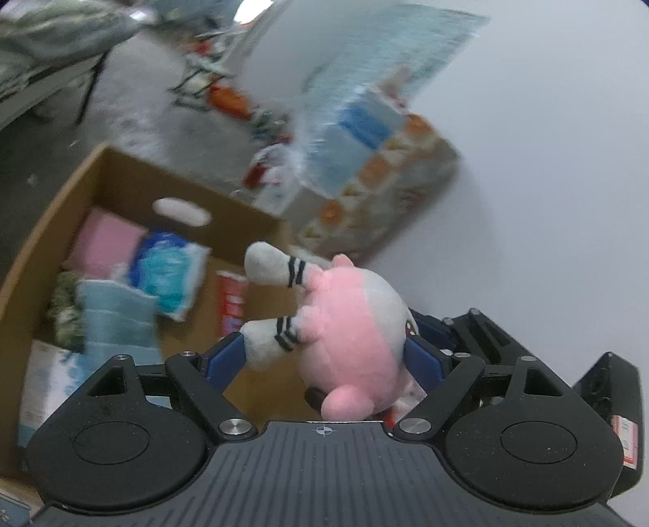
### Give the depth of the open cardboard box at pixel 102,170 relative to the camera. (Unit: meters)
roughly 0.29 m

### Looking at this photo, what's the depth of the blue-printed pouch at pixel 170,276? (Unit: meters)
roughly 0.31 m

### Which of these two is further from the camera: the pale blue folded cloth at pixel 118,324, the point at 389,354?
the pale blue folded cloth at pixel 118,324

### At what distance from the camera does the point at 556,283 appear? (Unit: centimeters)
roughly 52 cm

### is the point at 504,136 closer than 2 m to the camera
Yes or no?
yes

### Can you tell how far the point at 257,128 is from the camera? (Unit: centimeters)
roughly 201 cm

